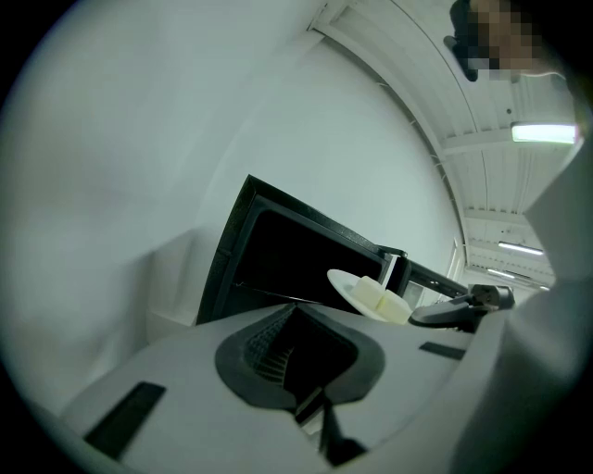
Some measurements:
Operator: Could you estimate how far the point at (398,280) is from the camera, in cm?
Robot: Looks like 26.3 cm.
